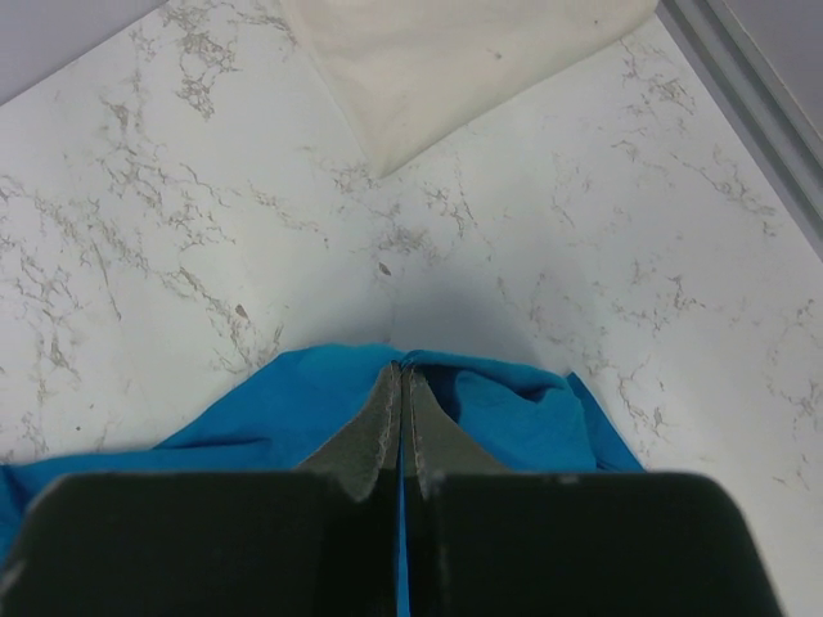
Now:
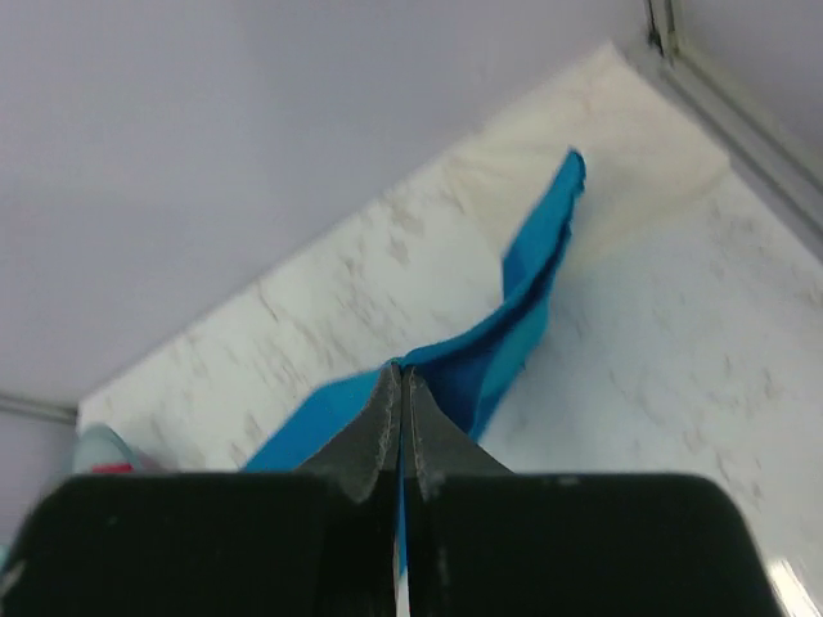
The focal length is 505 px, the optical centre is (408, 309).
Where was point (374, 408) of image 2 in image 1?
on the gripper
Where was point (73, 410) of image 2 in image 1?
out of view
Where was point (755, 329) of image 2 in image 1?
[669, 225]
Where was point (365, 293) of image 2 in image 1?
[150, 160]
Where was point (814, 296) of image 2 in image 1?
[735, 185]
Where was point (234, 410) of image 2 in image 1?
out of view
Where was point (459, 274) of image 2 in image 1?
[292, 136]
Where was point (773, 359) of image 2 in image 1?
[686, 262]
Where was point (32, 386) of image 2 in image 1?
out of view
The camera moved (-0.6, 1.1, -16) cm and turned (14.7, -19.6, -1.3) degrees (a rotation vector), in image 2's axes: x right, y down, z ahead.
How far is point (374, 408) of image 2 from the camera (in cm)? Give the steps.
Match in image 1: it moves with the camera, so can't triangulate
Estimated depth ≈ 11.1 cm
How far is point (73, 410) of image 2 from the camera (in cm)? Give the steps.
Match in image 1: out of view, so can't triangulate
Estimated depth ≈ 98.7 cm
